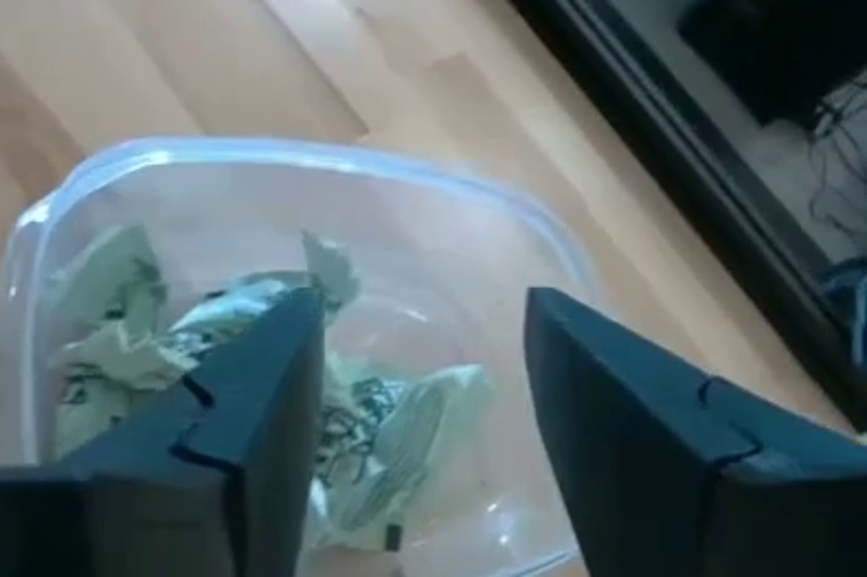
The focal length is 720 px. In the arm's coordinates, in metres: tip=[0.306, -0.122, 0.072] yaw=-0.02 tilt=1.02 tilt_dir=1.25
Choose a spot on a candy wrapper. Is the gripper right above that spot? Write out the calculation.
Candy wrapper: pixel (400, 420)
Spot straight below the gripper: (259, 461)
Gap right in the image: about 0.028 m
Gap up in the image: about 0.009 m
Image right, in the arm's axes = (cos(yaw), sin(yaw)) = (cos(-0.02), sin(-0.02)) = (1.000, -0.020)
Image up, in the arm's axes = (-sin(yaw), cos(yaw)) = (0.020, 1.000)
Move = gap right * image right + gap up * image up = 0.028 * (1.000, -0.020) + 0.009 * (0.020, 1.000) = (0.028, 0.008) m
Target = tip + move = (0.306, -0.122) + (0.028, 0.008) = (0.334, -0.114) m
Length of the move = sqrt(0.028^2 + 0.008^2) = 0.029 m
Lined up (within 0.02 m)? 0.029 >= 0.02, so no
